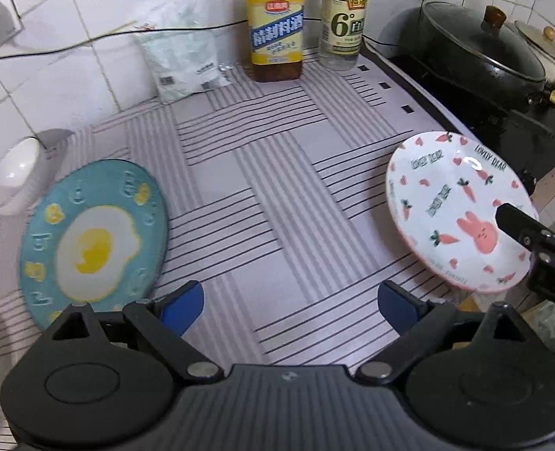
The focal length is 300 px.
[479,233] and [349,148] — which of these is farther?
[349,148]

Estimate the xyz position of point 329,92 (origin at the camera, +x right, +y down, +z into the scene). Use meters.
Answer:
(0.073, -0.187, 0.385)

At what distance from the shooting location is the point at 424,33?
377 mm

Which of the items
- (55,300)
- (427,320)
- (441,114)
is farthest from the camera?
(441,114)

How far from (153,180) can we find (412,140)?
28.0 centimetres

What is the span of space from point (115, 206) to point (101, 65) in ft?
0.709

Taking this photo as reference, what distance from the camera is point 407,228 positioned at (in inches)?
10.47

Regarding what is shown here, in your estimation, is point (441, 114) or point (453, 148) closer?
point (453, 148)

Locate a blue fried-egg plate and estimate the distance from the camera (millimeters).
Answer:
(94,240), 271 millimeters

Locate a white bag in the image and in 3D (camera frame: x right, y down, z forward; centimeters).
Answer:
[181,54], at (-12.4, -21.7, 31.9)

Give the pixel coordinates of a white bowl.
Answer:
[15,176]

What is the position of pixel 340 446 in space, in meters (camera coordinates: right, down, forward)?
(0.010, 0.038, 0.040)

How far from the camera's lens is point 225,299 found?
257 mm

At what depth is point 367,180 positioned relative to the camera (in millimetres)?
312

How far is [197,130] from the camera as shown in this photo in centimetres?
35.6

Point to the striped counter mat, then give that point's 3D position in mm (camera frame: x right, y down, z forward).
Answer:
(268,192), at (-9, -34, 308)

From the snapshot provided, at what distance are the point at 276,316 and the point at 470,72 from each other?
1.408 ft

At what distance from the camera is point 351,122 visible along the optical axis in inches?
14.02

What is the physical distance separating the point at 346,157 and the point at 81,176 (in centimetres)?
31.1

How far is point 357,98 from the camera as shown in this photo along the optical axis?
14.98 inches

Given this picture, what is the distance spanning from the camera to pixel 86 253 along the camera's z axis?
264 mm
